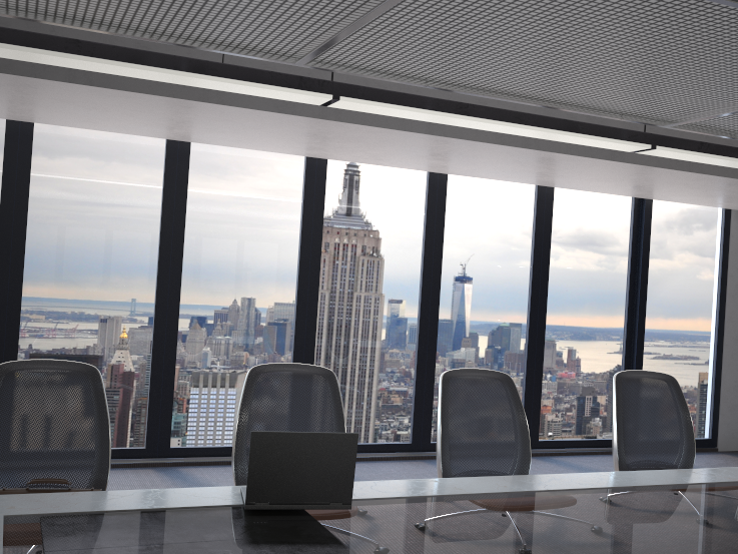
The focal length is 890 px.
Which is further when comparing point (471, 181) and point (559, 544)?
point (471, 181)

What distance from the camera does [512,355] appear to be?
8.34m

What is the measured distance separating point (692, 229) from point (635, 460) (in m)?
5.12

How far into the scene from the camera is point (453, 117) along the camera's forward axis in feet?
15.4

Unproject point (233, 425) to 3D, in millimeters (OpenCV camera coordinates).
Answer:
(-1105, 1216, 7378)

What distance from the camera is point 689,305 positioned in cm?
904

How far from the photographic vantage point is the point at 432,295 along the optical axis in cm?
800

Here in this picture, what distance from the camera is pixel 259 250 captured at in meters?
7.43

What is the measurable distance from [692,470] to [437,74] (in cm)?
232

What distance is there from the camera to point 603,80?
3087 millimetres

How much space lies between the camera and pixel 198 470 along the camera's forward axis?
702 centimetres

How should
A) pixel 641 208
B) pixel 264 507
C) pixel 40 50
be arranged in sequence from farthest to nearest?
1. pixel 641 208
2. pixel 40 50
3. pixel 264 507

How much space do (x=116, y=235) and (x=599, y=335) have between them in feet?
15.2

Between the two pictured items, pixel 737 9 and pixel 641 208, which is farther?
pixel 641 208

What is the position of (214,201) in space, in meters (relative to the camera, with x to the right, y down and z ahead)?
(-1.24, -0.61, 7.28)

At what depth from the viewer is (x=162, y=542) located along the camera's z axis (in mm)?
2664

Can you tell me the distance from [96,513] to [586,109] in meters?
2.36

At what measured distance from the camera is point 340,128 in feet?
19.2

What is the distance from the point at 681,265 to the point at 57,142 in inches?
237

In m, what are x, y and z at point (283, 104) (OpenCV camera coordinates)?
(-0.52, -1.05, 5.46)

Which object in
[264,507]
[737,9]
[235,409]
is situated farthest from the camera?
[235,409]

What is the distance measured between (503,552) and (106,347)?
4.94m

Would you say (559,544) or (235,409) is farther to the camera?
(235,409)
